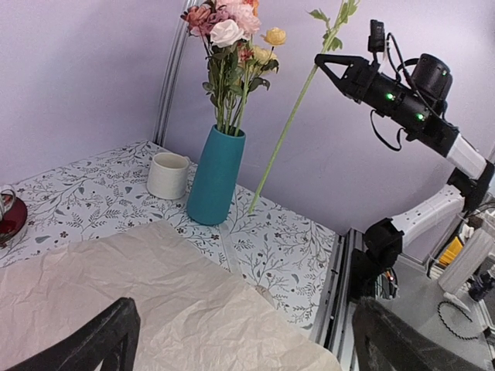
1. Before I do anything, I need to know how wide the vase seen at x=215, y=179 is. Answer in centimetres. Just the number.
8.5
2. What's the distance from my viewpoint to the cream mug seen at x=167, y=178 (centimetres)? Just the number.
59.4
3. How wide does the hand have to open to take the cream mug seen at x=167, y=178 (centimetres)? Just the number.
9.0
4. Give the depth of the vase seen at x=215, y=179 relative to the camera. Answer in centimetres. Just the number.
52.9
